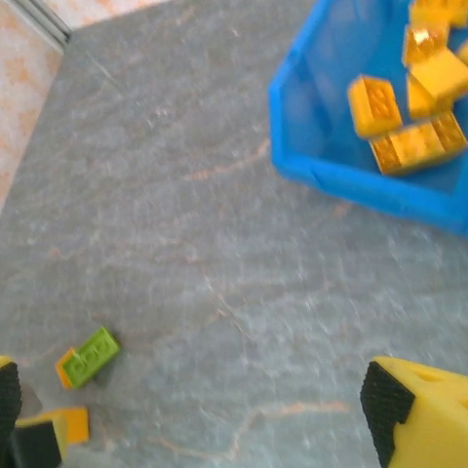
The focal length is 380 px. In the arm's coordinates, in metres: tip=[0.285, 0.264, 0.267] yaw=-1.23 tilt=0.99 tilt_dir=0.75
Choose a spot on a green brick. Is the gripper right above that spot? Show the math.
Green brick: at (101, 346)
Spot straight below the gripper: (359, 391)
Gap right in the picture ≈ -0.253 m
Gap up in the picture ≈ 0.048 m
Picture right, in the arm's axes = (cos(yaw), sin(yaw)) = (cos(-1.23), sin(-1.23)) = (0.334, -0.942)
Picture up, in the arm's axes = (-sin(yaw), cos(yaw)) = (0.942, 0.334)
Move = gap right × picture right + gap up × picture up = -0.253 × (0.334, -0.942) + 0.048 × (0.942, 0.334) = (-0.039, 0.254) m
Target = tip + move = (0.285, 0.264) + (-0.039, 0.254) = (0.246, 0.518) m
Length of the move = √((-0.039)² + 0.254²) = 0.257 m
Lined up (within 0.02 m)? 0.257 ≥ 0.02, so no
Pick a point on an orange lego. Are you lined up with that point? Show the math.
Orange lego: at (374, 109)
Spot straight below the gripper: (359, 391)
Gap right in the picture ≈ 0.056 m
Gap up in the picture ≈ 0.225 m
Picture right, in the arm's axes = (cos(yaw), sin(yaw)) = (cos(-1.23), sin(-1.23)) = (0.334, -0.942)
Picture up, in the arm's axes = (-sin(yaw), cos(yaw)) = (0.942, 0.334)
Move = gap right × picture right + gap up × picture up = 0.056 × (0.334, -0.942) + 0.225 × (0.942, 0.334) = (0.231, 0.022) m
Target = tip + move = (0.285, 0.264) + (0.231, 0.022) = (0.516, 0.286) m
Length of the move = √(0.231² + 0.022²) = 0.232 m
Lined up (within 0.02 m)? 0.232 ≥ 0.02, so no
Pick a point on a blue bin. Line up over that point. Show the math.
Blue bin: at (348, 38)
Spot straight below the gripper: (359, 391)
Gap right in the picture ≈ 0.050 m (as if seen from straight overhead; perspective puts the point's pixel left of the landing spot)
Gap up in the picture ≈ 0.285 m
Picture right, in the arm's axes = (cos(yaw), sin(yaw)) = (cos(-1.23), sin(-1.23)) = (0.334, -0.942)
Picture up, in the arm's axes = (-sin(yaw), cos(yaw)) = (0.942, 0.334)
Move = gap right × picture right + gap up × picture up = 0.050 × (0.334, -0.942) + 0.285 × (0.942, 0.334) = (0.285, 0.048) m
Target = tip + move = (0.285, 0.264) + (0.285, 0.048) = (0.570, 0.312) m
Length of the move = √(0.285² + 0.048²) = 0.289 m
Lined up to begin with (within 0.02 m)? 0.289 ≥ 0.02, so no
